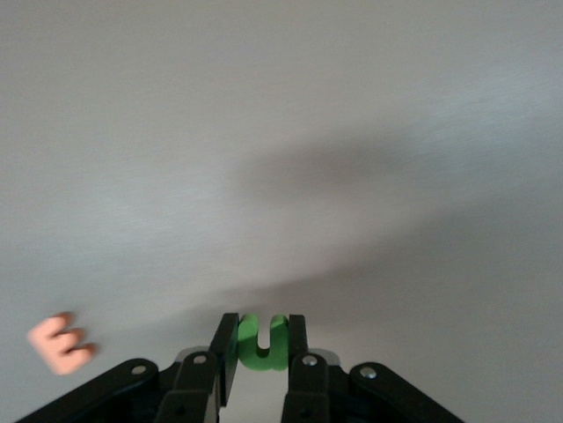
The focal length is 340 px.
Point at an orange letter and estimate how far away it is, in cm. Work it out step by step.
Position in the image: (60, 344)
Edge pixels: (45, 320), (80, 368)
Size in pixels = √((80 − 45)² + (368 − 320)²) = 59 px
Real size ≈ 3.4 cm
Depth = focal length × real size ÷ size in pixels = 340 × 3.4 ÷ 59 = 19.6 cm
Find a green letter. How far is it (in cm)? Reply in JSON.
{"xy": [261, 362], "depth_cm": 14.5}
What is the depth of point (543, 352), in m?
0.193
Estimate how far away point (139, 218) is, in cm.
19.1
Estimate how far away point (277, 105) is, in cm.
18.6
